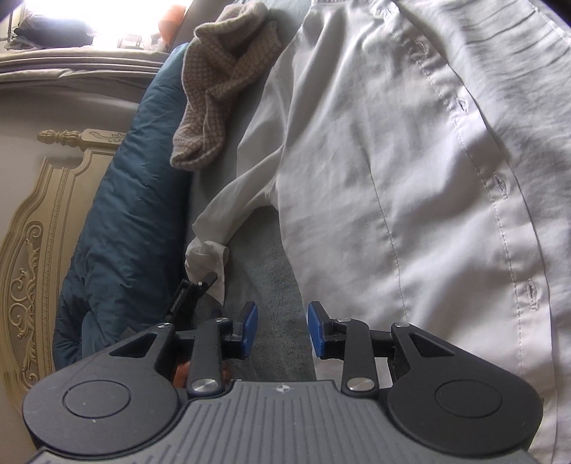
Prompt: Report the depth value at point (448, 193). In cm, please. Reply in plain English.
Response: Roughly 14.8 centimetres.

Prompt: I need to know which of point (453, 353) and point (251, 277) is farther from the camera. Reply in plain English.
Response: Point (251, 277), I'd say.

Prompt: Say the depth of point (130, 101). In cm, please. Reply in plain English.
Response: 123.8 centimetres or so.

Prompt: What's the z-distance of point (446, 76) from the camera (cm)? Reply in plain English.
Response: Approximately 13.9 centimetres.

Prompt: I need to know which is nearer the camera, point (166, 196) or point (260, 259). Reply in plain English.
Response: Point (260, 259), it seems.

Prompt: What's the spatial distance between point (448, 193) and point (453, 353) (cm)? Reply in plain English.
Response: Around 12.1 centimetres, point to point.

